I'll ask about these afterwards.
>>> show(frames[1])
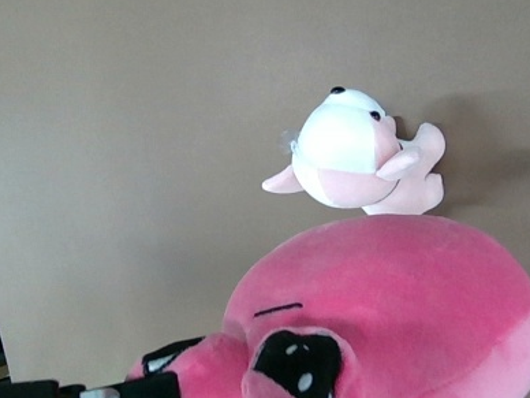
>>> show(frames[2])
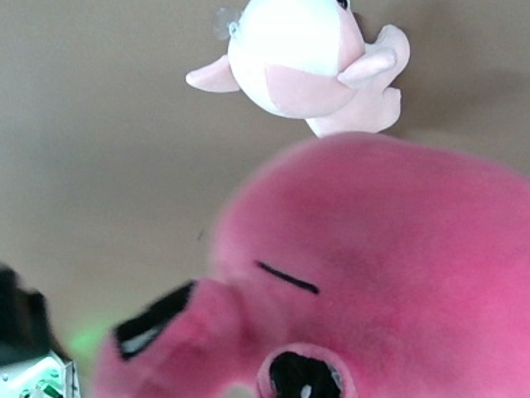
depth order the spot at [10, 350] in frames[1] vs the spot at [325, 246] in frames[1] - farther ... the spot at [10, 350] in frames[1]
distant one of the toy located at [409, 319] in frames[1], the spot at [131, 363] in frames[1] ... the spot at [131, 363] in frames[1]
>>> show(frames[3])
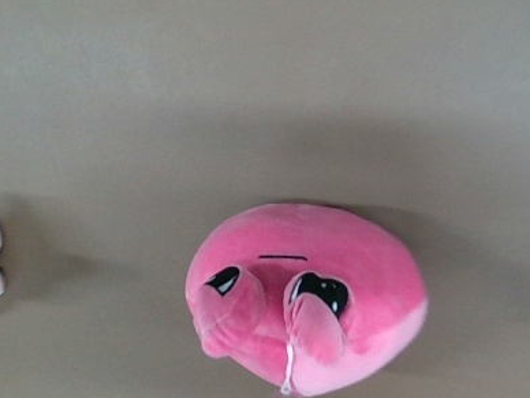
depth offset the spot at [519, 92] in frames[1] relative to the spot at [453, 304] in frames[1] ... 30.5 cm
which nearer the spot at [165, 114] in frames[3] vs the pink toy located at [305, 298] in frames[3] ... the pink toy located at [305, 298] in frames[3]
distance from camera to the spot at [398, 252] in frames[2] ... 18.2 cm
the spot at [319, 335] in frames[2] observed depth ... 17.8 cm
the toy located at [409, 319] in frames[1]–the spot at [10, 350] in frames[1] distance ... 158.5 cm
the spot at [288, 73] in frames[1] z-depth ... 70.1 cm
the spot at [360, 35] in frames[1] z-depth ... 62.3 cm
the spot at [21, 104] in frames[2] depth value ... 82.0 cm
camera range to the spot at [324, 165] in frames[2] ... 21.0 cm
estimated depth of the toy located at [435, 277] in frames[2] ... 17.6 cm
